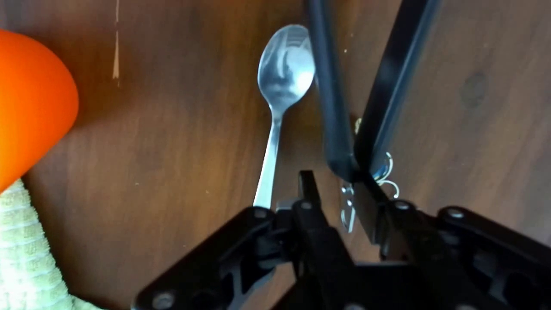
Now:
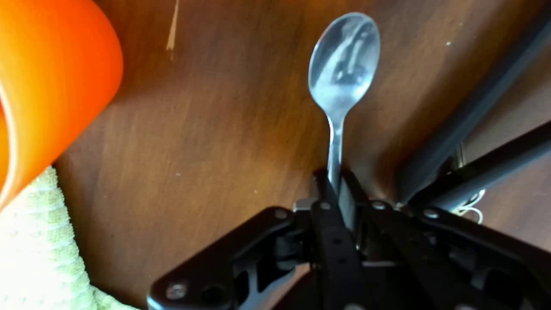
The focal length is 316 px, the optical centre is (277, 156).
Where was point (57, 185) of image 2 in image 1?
[31, 204]
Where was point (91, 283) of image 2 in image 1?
[70, 291]
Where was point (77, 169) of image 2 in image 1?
[47, 189]
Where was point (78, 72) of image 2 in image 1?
[31, 103]
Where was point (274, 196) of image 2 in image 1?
[224, 195]
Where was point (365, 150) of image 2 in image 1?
[295, 146]
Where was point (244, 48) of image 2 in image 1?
[177, 71]
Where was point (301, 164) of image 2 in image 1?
[242, 163]
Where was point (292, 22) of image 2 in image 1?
[214, 47]
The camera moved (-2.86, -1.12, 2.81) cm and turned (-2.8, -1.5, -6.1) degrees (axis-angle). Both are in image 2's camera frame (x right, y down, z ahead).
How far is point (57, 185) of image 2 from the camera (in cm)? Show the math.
Same point in image 1: (31, 204)
Lens distortion: small
Corrected for the turn = (31, 204) rotated by (2.8, 1.5, 6.1) degrees = (42, 162)
Disparity in y = 162 − 185 = -23 px
Pixels from centre = 162 − 156 = 6 px
Depth = (focal length × move down − pixels from centre × move ahead) / disparity = (316 × (-1.12) − 6 × 2.81) / (-23) = (-353.92 − 16.86) / (-23) = -370.78 / (-23) = 16.1 cm
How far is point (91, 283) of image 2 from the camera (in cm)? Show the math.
Same point in image 1: (70, 291)
Lens distortion: small
Corrected for the turn = (70, 291) rotated by (2.8, 1.5, 6.1) degrees = (73, 250)
Disparity in y = 250 − 283 = -33 px
Pixels from centre = 250 − 156 = 94 px
Depth = (focal length × move down − pixels from centre × move ahead) / disparity = (316 × (-1.12) − 94 × 2.81) / (-33) = (-353.92 − 264.14) / (-33) = -618.06 / (-33) = 18.7 cm
